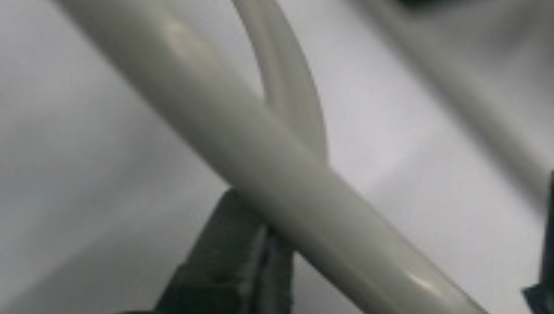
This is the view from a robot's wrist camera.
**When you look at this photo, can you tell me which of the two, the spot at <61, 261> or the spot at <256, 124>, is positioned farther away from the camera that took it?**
The spot at <61, 261>

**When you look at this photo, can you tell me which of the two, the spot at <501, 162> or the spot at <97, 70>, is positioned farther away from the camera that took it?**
The spot at <501, 162>

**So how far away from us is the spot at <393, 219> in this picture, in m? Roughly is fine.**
0.14 m

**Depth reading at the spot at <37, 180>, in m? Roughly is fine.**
0.13 m

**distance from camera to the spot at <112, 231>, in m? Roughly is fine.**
0.12 m

